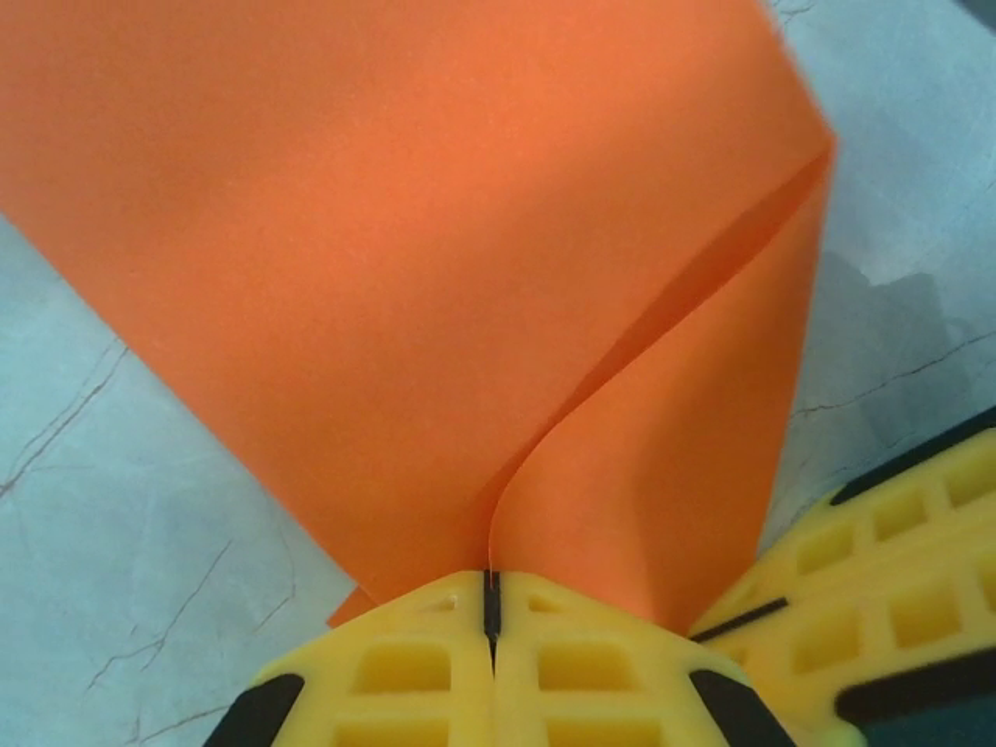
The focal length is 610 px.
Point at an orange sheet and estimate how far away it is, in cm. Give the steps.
Pixel: (464, 260)
Endpoints: (100, 313), (803, 313)
Span in pixels = 803 - 100 = 703 px
Actual span: about 10.6 cm
Distance from the camera = focal length * actual span / span in pixels = 610 * 10.6 / 703 = 9.2 cm
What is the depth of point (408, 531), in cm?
9.1
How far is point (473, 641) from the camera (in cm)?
6.8
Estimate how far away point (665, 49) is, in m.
0.094
